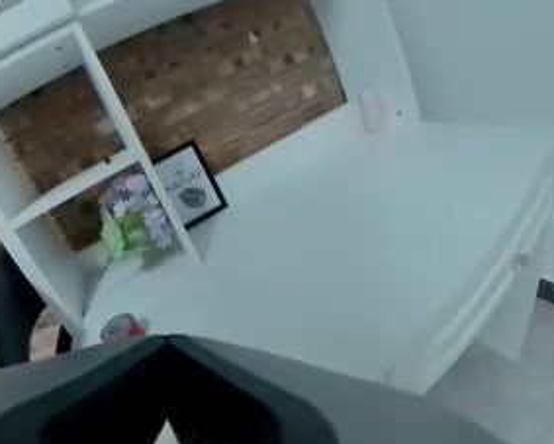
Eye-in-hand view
1. the depth at the point at 384,235 in inches?
19.3
2. the depth at the point at 184,178 in inches?
28.3
3. How far from the camera would you say the point at 323,313 is in inches?
15.4
